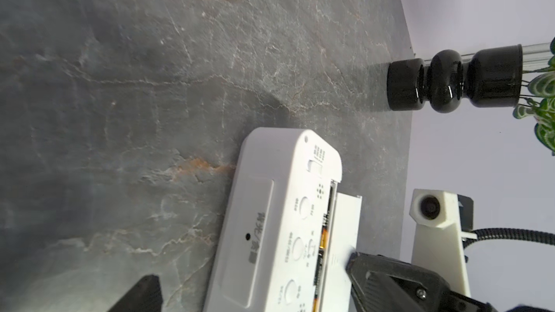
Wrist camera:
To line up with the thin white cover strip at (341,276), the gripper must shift right.
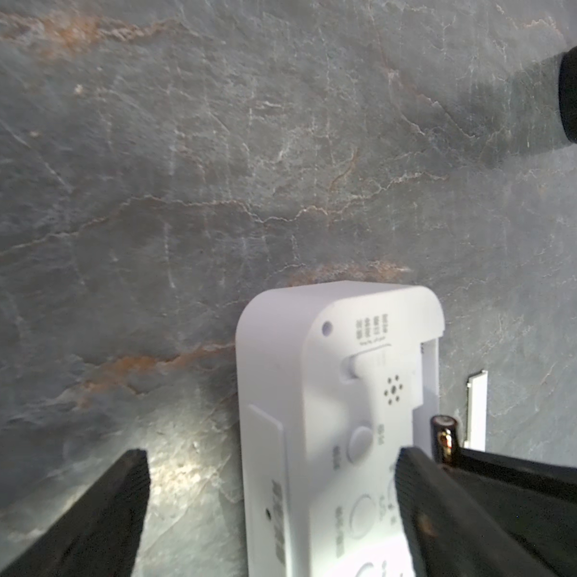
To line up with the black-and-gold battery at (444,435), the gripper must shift right.
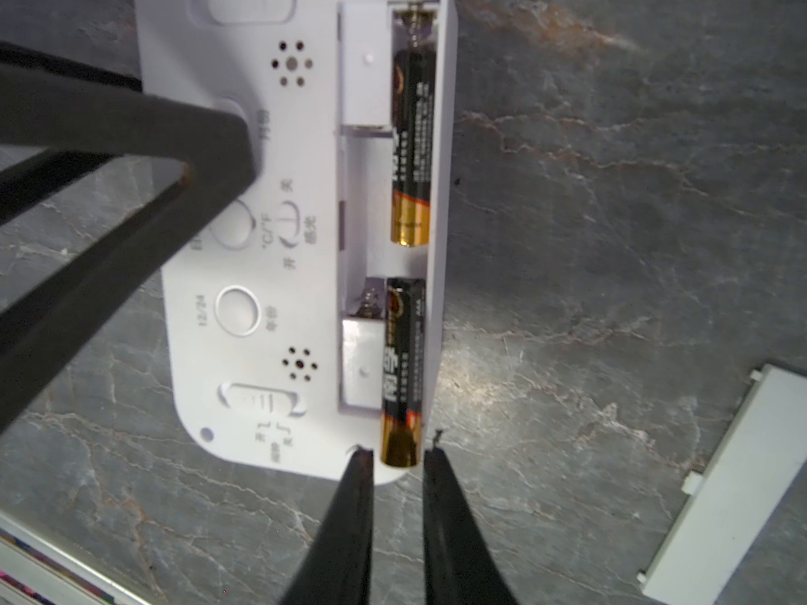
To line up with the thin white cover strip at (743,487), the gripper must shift right.
